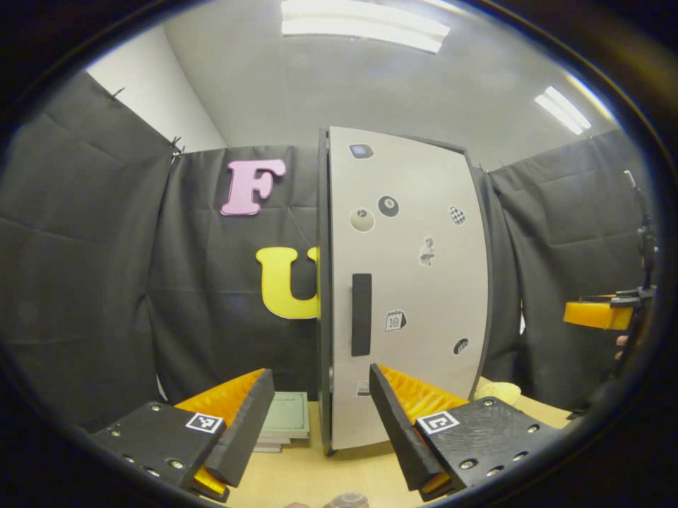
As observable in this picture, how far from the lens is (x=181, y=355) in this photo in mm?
698

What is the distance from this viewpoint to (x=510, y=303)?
3.326ft

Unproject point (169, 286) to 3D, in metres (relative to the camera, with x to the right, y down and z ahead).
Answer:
(-0.716, 0.158, 0.753)

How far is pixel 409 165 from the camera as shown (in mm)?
504

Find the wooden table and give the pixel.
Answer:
[308,473]

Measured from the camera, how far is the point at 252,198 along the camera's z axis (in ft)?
3.16

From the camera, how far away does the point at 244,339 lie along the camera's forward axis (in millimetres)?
793

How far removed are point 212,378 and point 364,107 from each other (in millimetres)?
2726

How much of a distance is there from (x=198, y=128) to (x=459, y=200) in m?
2.42

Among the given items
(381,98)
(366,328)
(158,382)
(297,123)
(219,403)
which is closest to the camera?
(219,403)

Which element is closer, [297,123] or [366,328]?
[366,328]

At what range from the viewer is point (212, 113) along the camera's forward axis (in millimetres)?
1752

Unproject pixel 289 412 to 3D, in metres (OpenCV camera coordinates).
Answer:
(-0.144, 0.571, 0.534)

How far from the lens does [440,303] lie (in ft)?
1.47

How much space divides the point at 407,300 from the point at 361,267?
0.12m

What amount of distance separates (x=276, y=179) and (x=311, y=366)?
0.98 metres

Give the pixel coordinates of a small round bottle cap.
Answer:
[345,502]

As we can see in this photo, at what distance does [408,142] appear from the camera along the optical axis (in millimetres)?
521

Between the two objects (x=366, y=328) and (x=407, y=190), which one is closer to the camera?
(x=366, y=328)
